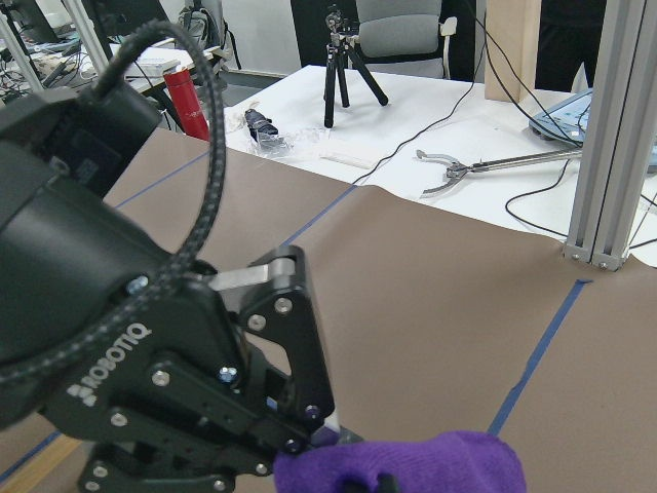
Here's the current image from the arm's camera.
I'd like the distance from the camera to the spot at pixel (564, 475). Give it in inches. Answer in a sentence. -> Measured from the camera, the spot at pixel (564, 475) is 16.4 in away.
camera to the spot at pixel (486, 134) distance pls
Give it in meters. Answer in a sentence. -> Relative to the camera, the spot at pixel (486, 134) sits at a depth of 1.111 m.
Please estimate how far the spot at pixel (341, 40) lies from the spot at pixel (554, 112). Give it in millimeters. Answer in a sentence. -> Measured point to point, the spot at pixel (341, 40) and the spot at pixel (554, 112) are 557 mm apart.
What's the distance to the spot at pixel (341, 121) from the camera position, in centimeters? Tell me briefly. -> The depth of the spot at pixel (341, 121) is 130.0 cm.
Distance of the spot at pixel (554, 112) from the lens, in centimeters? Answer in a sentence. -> Measured from the camera, the spot at pixel (554, 112) is 107.1 cm away.
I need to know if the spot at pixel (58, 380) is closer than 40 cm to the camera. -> yes
